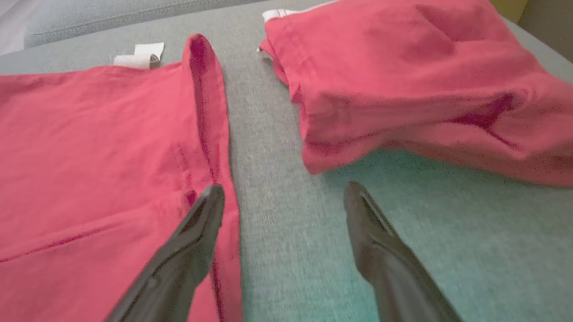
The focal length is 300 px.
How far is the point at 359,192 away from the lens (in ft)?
0.325

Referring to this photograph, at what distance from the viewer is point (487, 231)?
135 millimetres

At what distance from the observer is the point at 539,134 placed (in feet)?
0.393

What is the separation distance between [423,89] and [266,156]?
8.4 centimetres

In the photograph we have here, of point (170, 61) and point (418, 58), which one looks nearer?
point (418, 58)

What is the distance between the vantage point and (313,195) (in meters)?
0.150

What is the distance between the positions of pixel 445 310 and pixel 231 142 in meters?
0.139

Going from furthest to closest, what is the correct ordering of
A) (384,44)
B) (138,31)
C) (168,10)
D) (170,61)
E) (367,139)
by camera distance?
(168,10)
(138,31)
(170,61)
(384,44)
(367,139)

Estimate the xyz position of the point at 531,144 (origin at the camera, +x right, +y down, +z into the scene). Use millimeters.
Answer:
(97, -7, 119)

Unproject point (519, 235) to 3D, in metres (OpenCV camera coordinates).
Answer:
(0.104, 0.033, 0.133)

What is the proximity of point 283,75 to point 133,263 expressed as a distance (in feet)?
0.466

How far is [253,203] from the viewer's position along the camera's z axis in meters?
0.148

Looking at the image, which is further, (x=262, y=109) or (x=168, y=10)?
(x=168, y=10)

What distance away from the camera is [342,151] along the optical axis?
0.132 m

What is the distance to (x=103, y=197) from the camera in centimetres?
15.3

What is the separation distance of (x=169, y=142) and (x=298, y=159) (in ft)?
0.236

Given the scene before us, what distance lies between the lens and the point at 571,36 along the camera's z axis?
45.9cm

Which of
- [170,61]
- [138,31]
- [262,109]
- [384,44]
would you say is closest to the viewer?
[384,44]

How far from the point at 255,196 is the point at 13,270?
11.3cm

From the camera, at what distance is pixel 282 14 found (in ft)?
0.710

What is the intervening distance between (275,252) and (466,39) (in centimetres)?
16.5

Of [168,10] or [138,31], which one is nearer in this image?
[138,31]

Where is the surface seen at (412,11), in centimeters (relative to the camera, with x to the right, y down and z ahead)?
(6.9, -8.2, 16.7)
